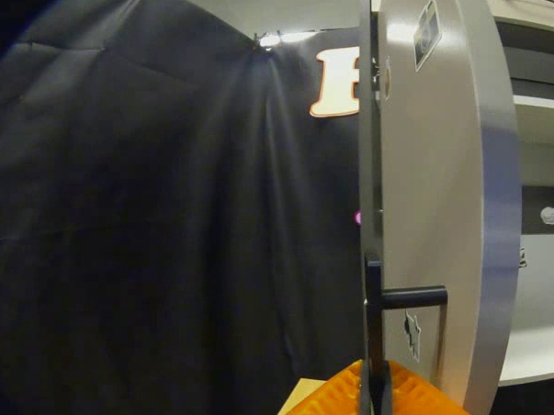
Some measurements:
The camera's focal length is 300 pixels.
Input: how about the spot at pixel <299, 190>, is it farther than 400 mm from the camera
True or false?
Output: True
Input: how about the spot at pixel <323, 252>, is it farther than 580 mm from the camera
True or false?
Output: True
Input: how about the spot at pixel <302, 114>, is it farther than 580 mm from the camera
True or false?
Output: True
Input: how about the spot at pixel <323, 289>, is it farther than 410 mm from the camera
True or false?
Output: True
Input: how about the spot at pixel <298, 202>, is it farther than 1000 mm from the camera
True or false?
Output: False
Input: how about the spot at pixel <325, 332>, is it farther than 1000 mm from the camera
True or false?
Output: False
